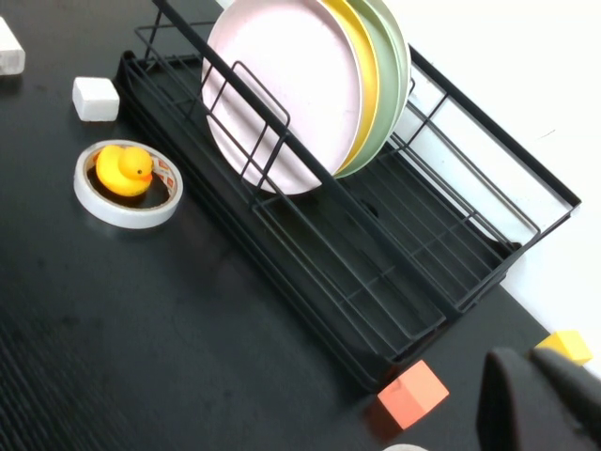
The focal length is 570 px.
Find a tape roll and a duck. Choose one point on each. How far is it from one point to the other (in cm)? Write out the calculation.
Tape roll: pixel (114, 213), depth: about 48.3 cm
Duck: pixel (124, 168), depth: about 49.9 cm
Difference across the image: about 4.0 cm
Depth difference = 49.9 - 48.3 = 1.6 cm
Straight-line distance = sqrt(difference across the image^2 + depth difference^2) = sqrt(4.0^2 + 1.6^2) = 4.3 cm
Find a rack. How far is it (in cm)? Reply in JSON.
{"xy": [363, 258], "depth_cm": 59.1}
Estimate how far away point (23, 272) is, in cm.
42.1
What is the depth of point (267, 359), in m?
0.473
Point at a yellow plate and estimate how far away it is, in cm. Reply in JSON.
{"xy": [349, 21], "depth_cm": 49.8}
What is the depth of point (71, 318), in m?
0.416
